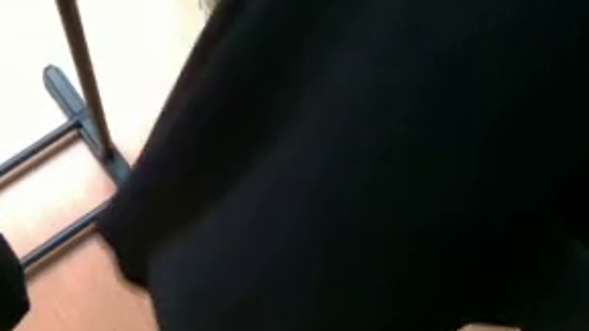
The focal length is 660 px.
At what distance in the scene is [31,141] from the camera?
1.133 meters

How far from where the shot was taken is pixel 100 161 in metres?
1.130

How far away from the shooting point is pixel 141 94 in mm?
1195

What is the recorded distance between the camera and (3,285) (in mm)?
448

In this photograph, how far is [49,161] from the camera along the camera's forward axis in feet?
3.689

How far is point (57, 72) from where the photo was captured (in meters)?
1.153

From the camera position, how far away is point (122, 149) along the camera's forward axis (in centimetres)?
115.9

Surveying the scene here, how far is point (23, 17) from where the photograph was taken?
1210 millimetres

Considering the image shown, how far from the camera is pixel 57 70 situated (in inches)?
45.49
